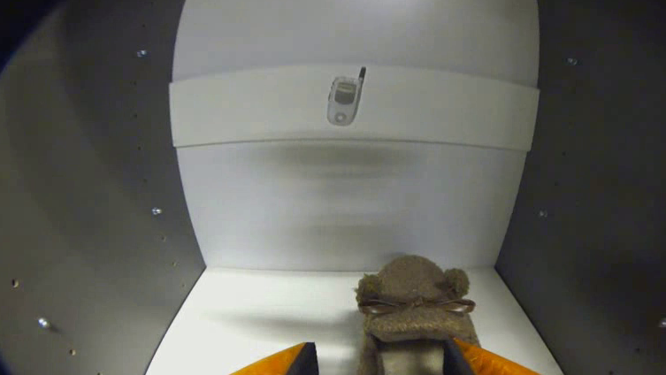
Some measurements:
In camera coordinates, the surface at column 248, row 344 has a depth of 195 mm.
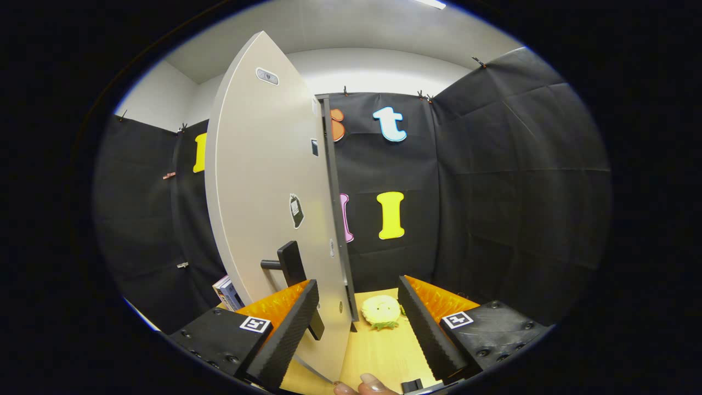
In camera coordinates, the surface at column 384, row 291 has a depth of 777 mm.
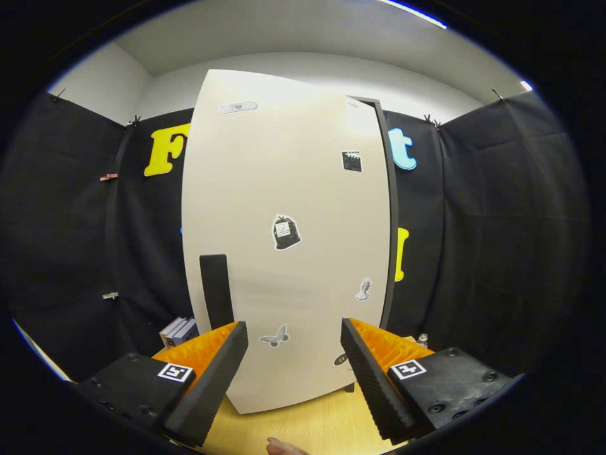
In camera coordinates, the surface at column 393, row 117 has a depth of 903 mm.
